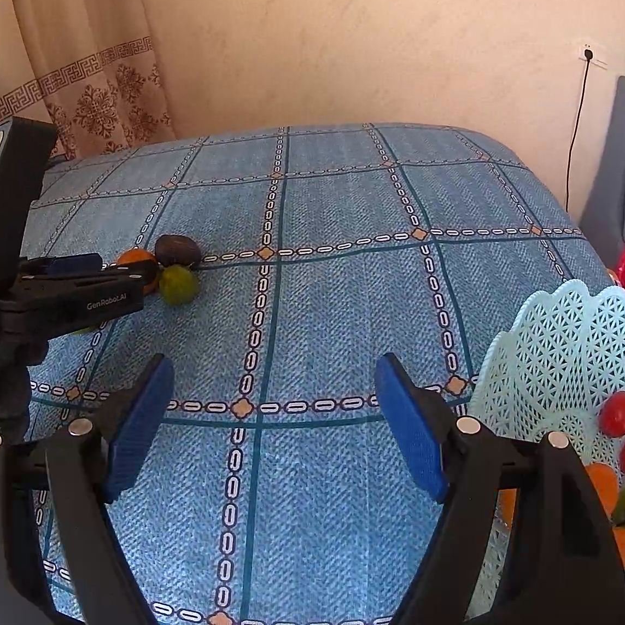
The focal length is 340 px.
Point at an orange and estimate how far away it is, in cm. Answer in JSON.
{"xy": [136, 253], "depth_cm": 25.3}
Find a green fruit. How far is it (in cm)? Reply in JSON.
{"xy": [179, 285], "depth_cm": 23.7}
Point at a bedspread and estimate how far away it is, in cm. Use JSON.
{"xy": [276, 502], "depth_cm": 14.3}
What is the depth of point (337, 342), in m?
0.205
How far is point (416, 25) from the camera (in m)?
0.737
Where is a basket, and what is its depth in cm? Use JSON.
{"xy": [549, 389], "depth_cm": 13.8}
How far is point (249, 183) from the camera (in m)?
0.358
